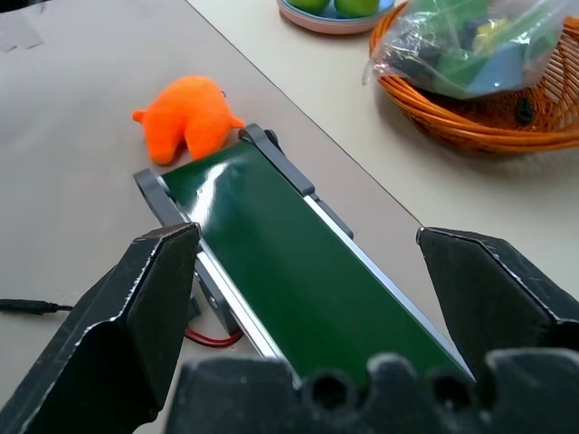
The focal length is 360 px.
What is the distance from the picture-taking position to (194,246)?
9.8 centimetres

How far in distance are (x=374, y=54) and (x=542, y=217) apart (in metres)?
0.227

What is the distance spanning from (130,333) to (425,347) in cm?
18.9

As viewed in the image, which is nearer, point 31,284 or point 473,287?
point 473,287

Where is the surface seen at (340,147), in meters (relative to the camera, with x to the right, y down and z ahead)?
(0.060, -0.073, 0.383)

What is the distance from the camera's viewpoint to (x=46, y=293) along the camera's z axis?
27.1 centimetres

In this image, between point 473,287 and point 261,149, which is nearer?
point 473,287

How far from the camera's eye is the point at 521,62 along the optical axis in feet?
1.081

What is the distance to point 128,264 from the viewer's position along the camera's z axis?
0.224ft

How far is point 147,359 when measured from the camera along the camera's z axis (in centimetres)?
6.3

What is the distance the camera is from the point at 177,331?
8.1cm

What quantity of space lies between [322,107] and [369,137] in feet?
0.230

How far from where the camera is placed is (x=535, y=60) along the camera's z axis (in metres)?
0.329

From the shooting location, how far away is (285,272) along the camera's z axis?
22.9 centimetres

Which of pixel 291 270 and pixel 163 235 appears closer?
pixel 163 235

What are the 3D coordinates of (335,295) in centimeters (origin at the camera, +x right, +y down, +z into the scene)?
(3.1, 4.9, 22.1)

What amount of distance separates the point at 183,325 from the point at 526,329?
0.072m
